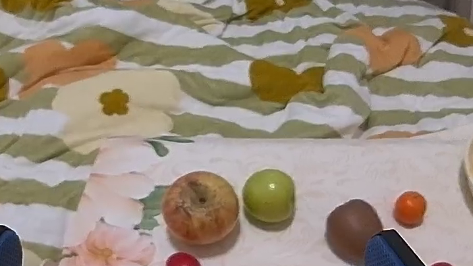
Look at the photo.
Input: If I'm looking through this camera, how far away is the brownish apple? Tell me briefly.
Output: 14.3 inches from the camera.
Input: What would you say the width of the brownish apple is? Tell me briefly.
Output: It's about 2.8 inches across.
